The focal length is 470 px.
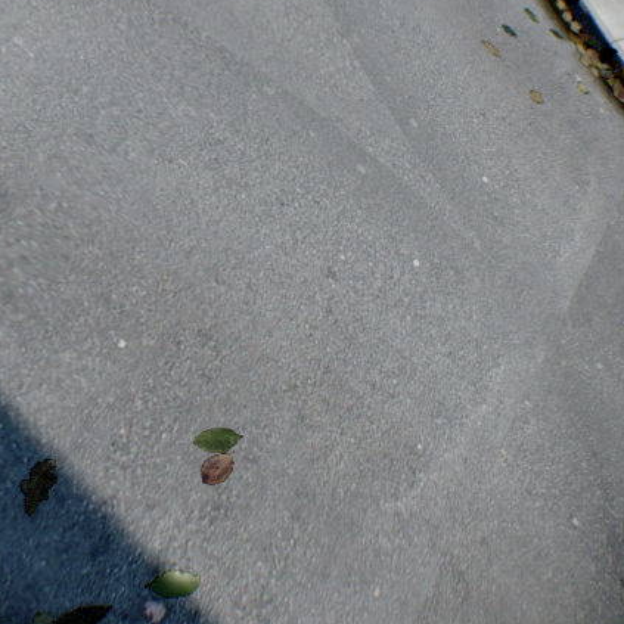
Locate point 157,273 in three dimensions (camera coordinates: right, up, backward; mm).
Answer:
(-843, 212, -2475)

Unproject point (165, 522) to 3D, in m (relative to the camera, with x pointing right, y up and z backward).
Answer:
(-0.68, -0.96, -2.18)

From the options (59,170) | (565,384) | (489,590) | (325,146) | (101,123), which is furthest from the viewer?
(565,384)

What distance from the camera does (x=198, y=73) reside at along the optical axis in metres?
2.98

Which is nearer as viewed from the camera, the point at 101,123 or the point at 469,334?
the point at 101,123

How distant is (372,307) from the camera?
10.2 feet

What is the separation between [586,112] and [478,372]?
371 cm

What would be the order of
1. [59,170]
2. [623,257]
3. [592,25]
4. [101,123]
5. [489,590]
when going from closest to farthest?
[59,170]
[101,123]
[489,590]
[623,257]
[592,25]

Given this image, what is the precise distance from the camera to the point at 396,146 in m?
3.69

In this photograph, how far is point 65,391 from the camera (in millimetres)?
2112

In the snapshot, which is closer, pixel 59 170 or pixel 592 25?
pixel 59 170

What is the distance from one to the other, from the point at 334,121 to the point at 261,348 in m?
1.86

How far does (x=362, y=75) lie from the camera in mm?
3746

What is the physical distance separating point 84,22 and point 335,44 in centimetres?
192

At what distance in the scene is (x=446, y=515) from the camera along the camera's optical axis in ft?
9.63

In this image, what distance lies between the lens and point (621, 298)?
4511mm

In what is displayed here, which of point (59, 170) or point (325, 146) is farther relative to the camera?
point (325, 146)

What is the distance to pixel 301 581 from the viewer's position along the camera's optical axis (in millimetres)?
2412

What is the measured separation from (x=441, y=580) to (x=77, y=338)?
2.37m

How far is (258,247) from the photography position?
2.83 m

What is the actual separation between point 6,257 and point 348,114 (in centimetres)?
256

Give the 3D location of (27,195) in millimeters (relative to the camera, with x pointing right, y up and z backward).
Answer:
(-1454, 596, -2253)

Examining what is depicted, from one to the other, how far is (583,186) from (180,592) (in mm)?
4868
